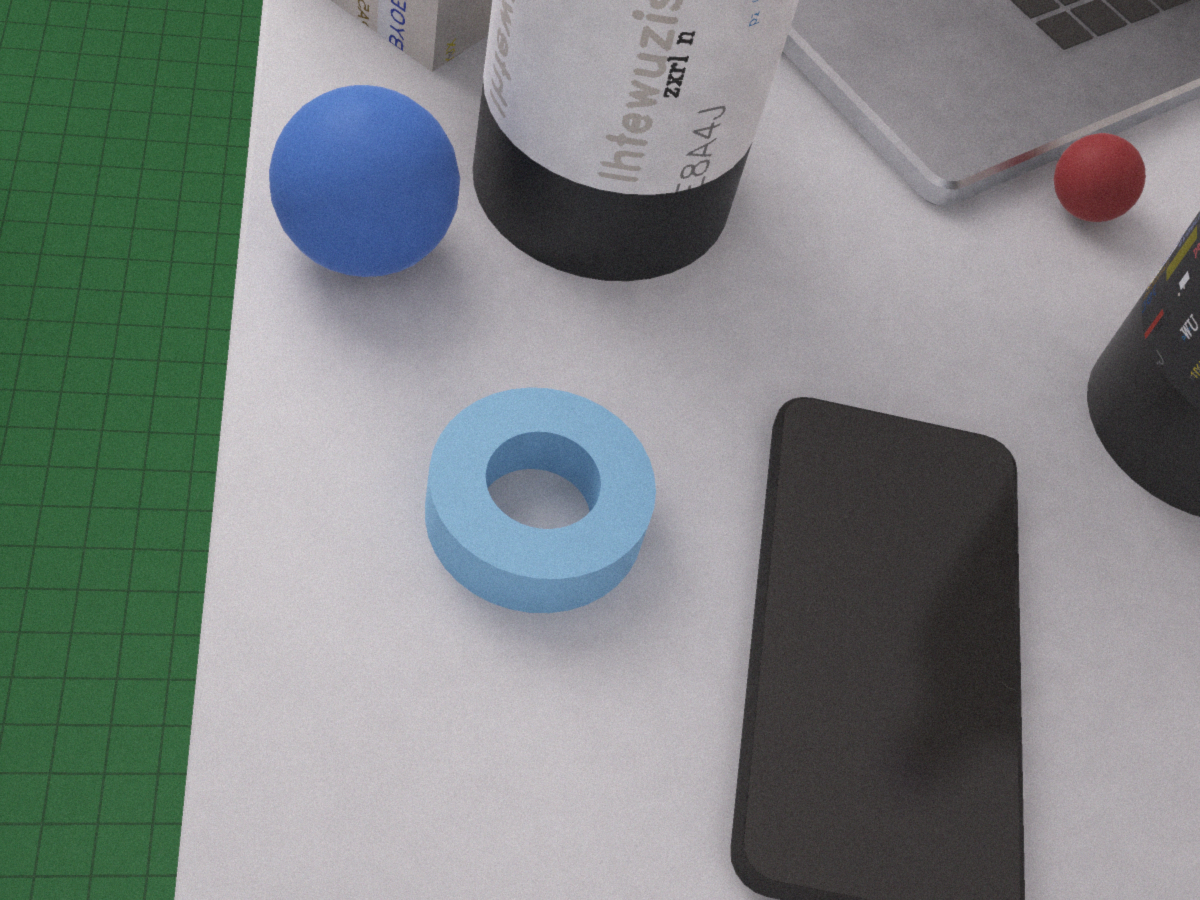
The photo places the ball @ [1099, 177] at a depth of 515 millimetres.
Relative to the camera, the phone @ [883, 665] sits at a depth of 412 millimetres.
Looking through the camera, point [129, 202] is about 1552 millimetres away.
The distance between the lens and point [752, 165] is 527 millimetres.
